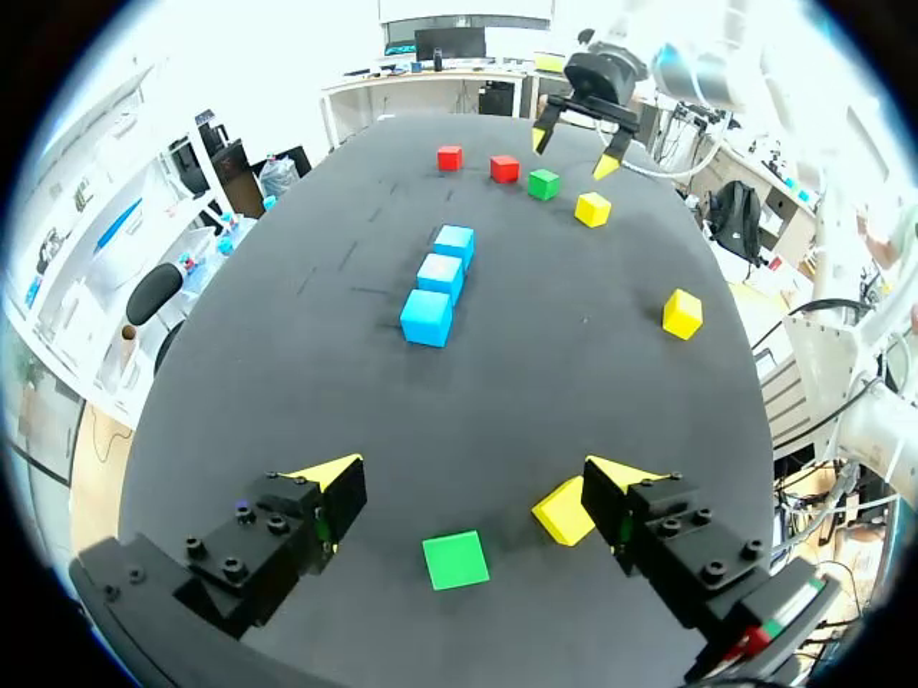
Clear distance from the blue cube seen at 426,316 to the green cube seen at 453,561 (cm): 13.3cm
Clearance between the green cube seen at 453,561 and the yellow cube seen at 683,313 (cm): 23.5cm
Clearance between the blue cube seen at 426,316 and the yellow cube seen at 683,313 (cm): 19.4cm
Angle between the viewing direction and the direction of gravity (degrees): 33 deg
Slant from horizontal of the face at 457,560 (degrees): 1 deg
